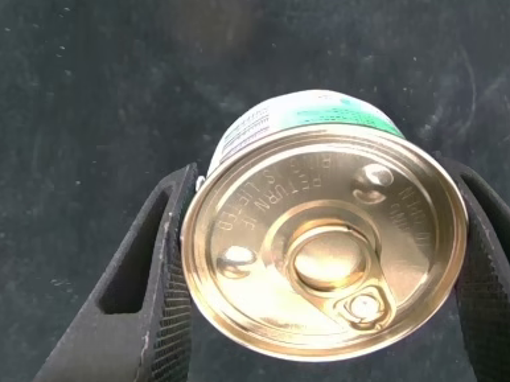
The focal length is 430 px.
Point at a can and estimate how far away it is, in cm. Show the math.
Location: (327, 221)
Edge pixels: (207, 177), (449, 293)
Apparent size = √((449 - 207)² + (293 - 177)²) = 268 px
Real size ≈ 6.2 cm
Depth = focal length · real size / apparent size = 430 · 6.2 / 268 = 9.9 cm
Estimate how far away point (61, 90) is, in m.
0.13
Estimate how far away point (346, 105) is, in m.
0.10
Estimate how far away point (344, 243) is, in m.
0.09
